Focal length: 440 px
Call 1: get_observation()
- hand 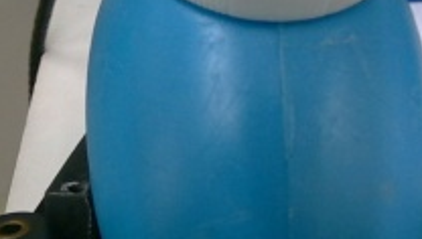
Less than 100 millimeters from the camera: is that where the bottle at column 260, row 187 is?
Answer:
Yes
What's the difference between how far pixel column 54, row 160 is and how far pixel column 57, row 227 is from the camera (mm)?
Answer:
About 204 millimeters
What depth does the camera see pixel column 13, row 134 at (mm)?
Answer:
About 1110 millimeters
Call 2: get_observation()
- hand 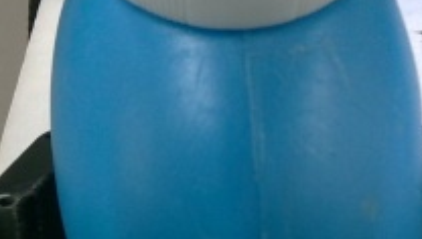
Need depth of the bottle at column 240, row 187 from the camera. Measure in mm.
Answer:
About 55 millimeters
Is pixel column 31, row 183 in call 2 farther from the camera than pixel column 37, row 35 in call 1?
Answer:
No
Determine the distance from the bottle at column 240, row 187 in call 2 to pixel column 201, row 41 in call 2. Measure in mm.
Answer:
About 19 millimeters
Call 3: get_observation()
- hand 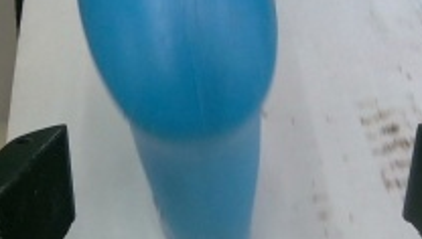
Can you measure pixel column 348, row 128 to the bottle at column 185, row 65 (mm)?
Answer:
About 192 millimeters
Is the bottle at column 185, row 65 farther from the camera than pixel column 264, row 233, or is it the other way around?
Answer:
Pixel column 264, row 233
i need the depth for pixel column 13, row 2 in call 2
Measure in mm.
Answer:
About 1293 millimeters
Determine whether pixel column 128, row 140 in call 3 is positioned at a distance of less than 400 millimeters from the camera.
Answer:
Yes
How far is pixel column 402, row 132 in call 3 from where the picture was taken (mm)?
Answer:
About 269 millimeters
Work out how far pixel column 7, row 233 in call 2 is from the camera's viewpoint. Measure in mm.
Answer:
About 67 millimeters
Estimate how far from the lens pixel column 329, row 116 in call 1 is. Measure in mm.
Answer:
About 58 millimeters
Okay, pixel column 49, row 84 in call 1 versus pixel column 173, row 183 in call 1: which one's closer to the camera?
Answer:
Pixel column 173, row 183 in call 1
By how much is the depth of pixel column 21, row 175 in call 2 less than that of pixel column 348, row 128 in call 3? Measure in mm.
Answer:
194 millimeters
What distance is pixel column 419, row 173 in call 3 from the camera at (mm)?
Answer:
About 97 millimeters
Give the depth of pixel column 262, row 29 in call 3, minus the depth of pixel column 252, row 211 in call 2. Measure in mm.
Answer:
54 millimeters
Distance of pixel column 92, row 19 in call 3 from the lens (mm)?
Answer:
About 108 millimeters
